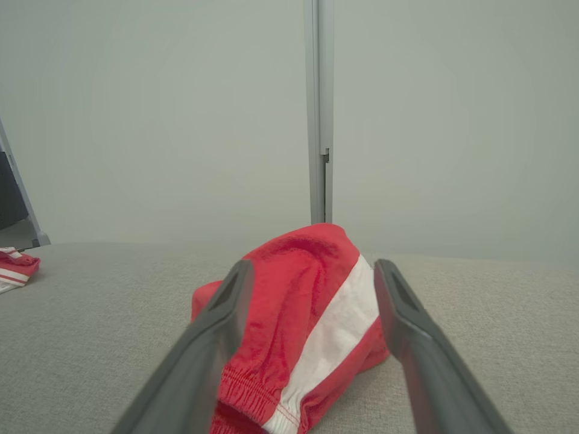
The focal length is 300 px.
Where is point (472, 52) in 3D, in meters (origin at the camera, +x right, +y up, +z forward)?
(0.370, 0.333, 0.594)

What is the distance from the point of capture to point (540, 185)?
62.4 centimetres

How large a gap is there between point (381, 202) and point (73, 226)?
994 millimetres

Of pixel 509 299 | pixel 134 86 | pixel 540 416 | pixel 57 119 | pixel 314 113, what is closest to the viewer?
pixel 540 416

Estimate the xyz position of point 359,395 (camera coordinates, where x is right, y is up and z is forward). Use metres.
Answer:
(0.053, -0.137, 0.213)

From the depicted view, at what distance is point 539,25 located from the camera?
21.65 inches

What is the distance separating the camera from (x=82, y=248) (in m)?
0.579

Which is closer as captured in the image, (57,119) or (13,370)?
(13,370)

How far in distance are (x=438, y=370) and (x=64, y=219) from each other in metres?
1.236

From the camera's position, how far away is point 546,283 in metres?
0.360

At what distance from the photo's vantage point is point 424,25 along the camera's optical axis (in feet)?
1.984

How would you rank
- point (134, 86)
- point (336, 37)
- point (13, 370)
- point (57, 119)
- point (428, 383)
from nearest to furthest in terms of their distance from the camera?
point (428, 383) < point (13, 370) < point (336, 37) < point (134, 86) < point (57, 119)

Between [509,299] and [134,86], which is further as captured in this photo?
[134,86]

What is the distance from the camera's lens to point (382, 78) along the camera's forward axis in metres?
0.654

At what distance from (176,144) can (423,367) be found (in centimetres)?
87.5

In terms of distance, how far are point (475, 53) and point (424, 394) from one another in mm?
737

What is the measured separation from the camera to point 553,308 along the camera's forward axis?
30.4 centimetres

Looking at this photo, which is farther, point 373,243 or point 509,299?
point 373,243

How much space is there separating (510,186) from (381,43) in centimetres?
42.5

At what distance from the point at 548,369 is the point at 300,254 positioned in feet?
0.768

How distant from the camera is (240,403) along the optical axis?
0.560ft

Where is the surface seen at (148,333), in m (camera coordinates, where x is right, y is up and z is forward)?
(-0.143, -0.119, 0.300)

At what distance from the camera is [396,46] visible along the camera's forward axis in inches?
24.79
